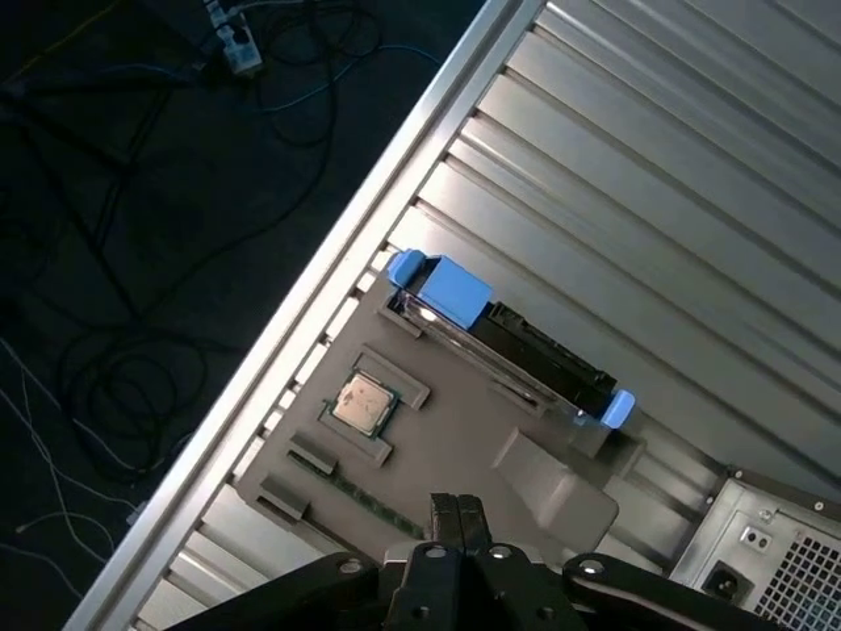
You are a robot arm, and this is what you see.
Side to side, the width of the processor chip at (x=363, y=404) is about 36 millimeters.
